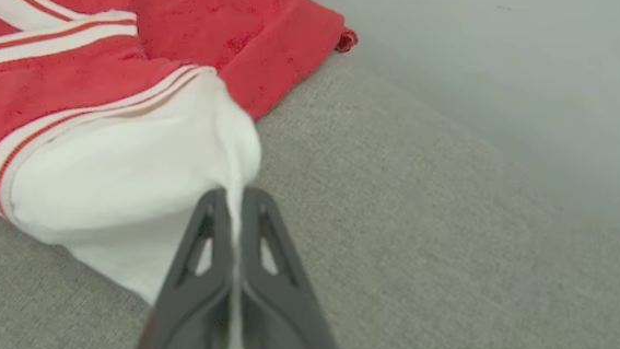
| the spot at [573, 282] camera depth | 11.1 inches. |
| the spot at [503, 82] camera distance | 18.7 inches. |
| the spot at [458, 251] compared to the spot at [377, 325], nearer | The spot at [377, 325]. |
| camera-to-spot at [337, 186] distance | 10.3 inches. |
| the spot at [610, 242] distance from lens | 12.3 inches. |
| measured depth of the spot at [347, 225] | 9.8 inches. |
